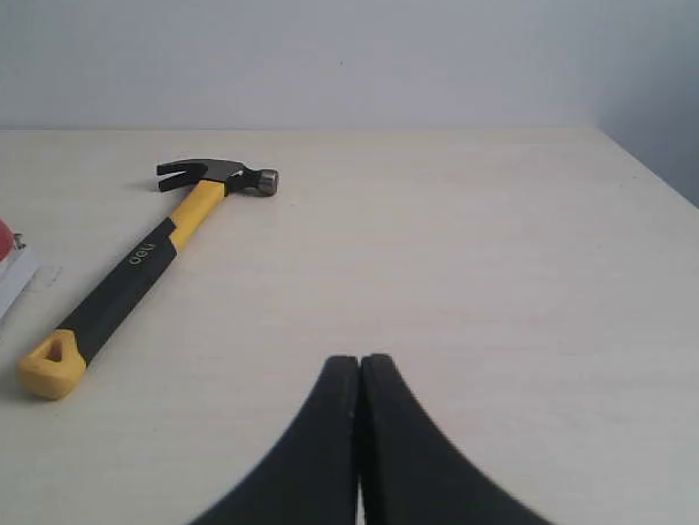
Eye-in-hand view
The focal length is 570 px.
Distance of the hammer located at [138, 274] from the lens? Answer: Maybe 396mm.
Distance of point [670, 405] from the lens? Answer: Maybe 351mm.
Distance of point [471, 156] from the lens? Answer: Maybe 629mm.
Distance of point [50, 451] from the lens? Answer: Maybe 311mm.
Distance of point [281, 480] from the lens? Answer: Maybe 73mm.
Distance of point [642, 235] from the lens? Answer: Maybe 509mm.
